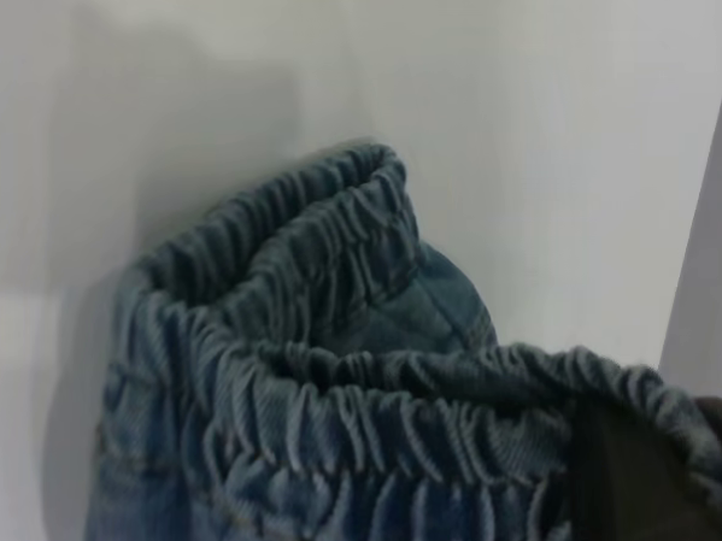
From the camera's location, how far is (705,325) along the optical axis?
512mm

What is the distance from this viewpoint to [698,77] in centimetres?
39.1

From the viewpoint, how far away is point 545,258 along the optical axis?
35.5cm

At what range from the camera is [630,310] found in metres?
0.42

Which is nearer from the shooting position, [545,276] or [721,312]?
[545,276]

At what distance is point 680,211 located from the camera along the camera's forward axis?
1.389 feet

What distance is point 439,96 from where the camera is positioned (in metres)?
0.28

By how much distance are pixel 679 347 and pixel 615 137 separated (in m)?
0.20

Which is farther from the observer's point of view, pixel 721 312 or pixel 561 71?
pixel 721 312

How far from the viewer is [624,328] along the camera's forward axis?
424 mm

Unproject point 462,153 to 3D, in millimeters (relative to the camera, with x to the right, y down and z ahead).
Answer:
(41, -47, 298)

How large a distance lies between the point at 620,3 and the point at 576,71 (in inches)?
1.50

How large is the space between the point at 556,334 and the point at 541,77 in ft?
0.44

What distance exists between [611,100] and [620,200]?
57 millimetres

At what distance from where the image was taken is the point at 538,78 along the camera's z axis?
312 millimetres

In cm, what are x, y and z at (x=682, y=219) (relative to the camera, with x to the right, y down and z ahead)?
(18.7, -2.9, 42.8)

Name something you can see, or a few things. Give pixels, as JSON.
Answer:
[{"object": "ruffled waistband", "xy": [346, 399]}]
